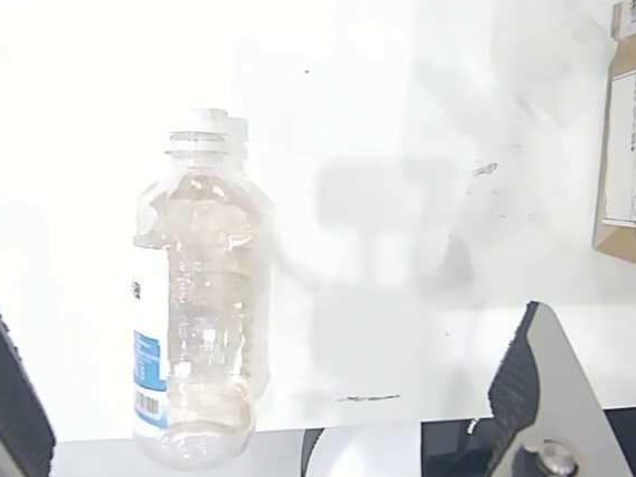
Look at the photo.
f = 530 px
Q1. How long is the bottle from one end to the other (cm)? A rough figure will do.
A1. 19

